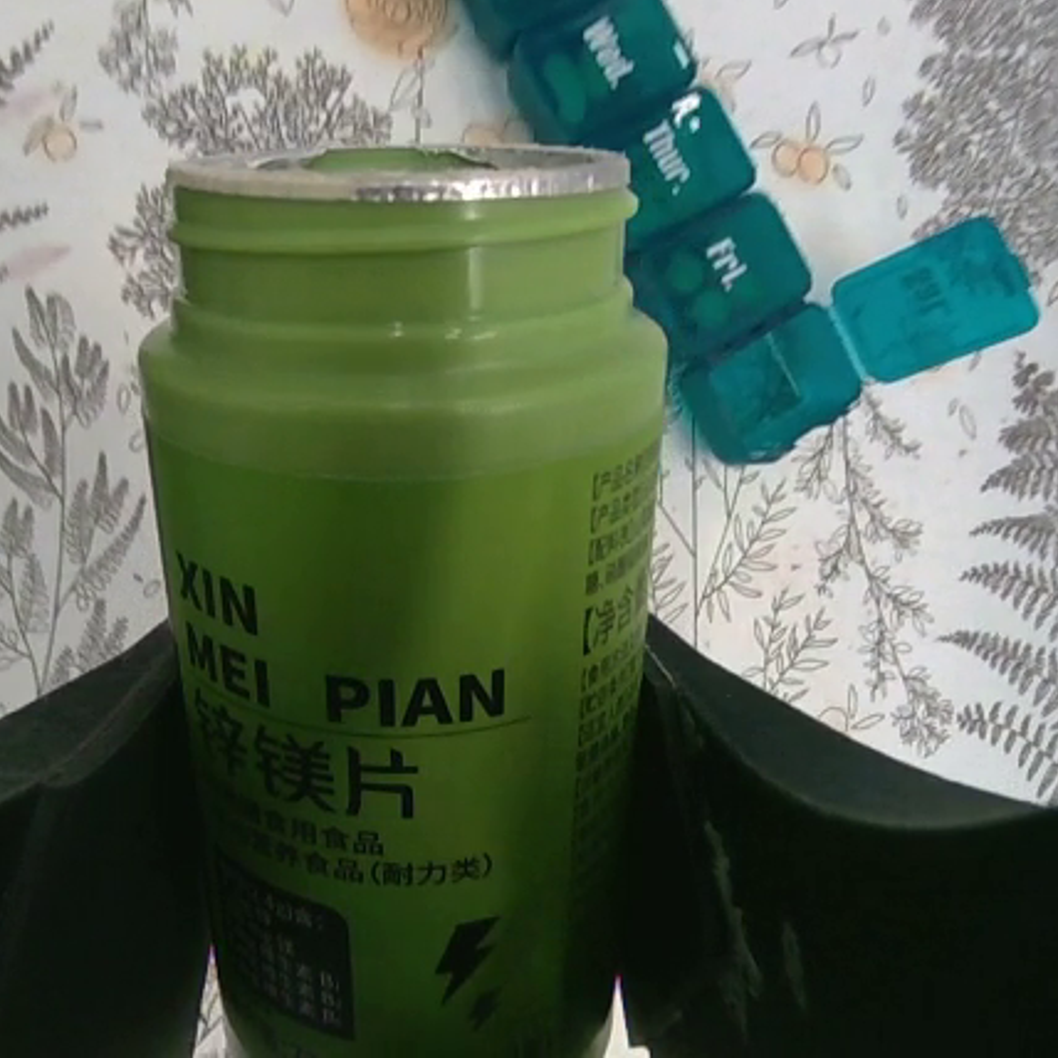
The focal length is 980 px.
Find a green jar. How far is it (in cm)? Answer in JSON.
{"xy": [406, 372], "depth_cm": 7.1}
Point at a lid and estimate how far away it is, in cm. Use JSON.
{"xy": [245, 174], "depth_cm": 7.0}
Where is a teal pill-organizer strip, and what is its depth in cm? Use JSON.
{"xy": [774, 364], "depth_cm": 22.9}
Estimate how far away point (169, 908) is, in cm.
10.0
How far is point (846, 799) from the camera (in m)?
0.069
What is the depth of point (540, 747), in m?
0.084
